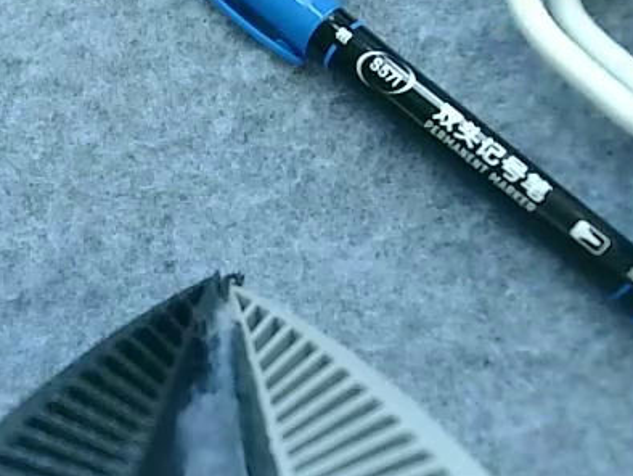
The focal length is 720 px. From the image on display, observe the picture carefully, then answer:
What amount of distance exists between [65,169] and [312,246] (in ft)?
0.184

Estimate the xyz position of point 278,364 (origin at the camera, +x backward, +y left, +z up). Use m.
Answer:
(-0.108, 0.006, -0.018)

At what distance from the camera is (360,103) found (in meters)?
0.147

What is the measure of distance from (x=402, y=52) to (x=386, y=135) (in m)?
0.018

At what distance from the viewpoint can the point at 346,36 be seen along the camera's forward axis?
0.142 metres

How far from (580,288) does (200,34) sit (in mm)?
90

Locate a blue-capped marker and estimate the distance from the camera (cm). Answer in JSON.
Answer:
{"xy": [461, 142], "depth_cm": 13.8}

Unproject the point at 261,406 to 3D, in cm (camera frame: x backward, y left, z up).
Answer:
(-9.9, 0.8, -2.2)

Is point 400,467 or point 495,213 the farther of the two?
point 495,213

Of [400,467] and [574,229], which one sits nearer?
[400,467]

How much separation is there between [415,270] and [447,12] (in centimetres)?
5.2

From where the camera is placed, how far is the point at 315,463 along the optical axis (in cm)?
8.9

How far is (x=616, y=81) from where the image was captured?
13.7cm

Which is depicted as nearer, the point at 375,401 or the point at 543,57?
the point at 375,401

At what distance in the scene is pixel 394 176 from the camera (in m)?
0.142

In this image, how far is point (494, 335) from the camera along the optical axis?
0.141 metres

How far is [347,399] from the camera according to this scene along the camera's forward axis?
99mm

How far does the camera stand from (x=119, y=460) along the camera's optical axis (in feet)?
0.286
